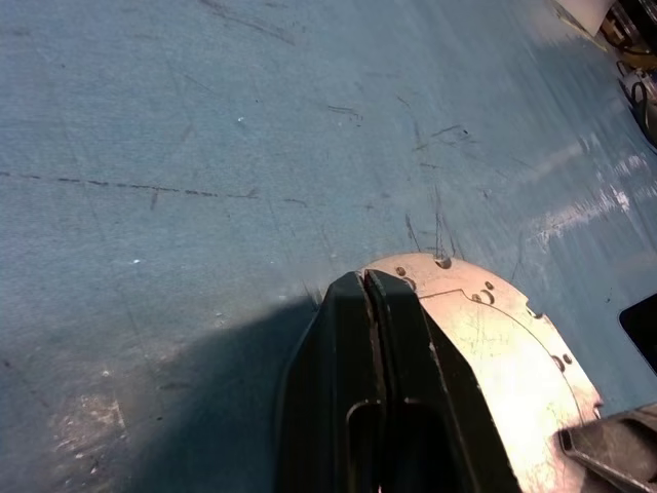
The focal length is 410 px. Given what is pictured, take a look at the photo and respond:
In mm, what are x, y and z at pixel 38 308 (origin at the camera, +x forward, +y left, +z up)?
(86, 62, -13)

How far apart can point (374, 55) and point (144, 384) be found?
0.206 meters

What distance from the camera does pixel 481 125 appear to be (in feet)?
0.907

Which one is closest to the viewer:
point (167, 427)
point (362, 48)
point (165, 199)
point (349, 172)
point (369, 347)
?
point (369, 347)

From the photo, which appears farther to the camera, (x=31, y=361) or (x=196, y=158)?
(x=196, y=158)

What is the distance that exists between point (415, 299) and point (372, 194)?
0.325ft

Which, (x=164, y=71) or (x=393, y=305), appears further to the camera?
(x=164, y=71)

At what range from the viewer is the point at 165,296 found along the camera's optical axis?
104 mm

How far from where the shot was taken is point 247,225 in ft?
0.422

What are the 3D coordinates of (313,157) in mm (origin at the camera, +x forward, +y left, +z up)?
(161, 5, 36)

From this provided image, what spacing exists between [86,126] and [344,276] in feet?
0.267

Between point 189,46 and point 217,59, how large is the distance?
0.035ft

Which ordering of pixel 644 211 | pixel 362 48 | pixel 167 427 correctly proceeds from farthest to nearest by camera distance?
pixel 644 211 > pixel 362 48 > pixel 167 427

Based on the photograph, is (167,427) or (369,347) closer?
(369,347)

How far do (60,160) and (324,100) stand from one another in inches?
4.48

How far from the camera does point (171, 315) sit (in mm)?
102

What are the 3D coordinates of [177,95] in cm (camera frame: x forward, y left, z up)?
(13.2, 4.9, 5.1)

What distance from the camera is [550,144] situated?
13.91 inches

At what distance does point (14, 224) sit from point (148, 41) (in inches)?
3.09

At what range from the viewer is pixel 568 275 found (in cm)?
26.6

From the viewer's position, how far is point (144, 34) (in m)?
0.134

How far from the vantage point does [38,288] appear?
8.7 cm

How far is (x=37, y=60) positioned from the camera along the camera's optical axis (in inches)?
4.25
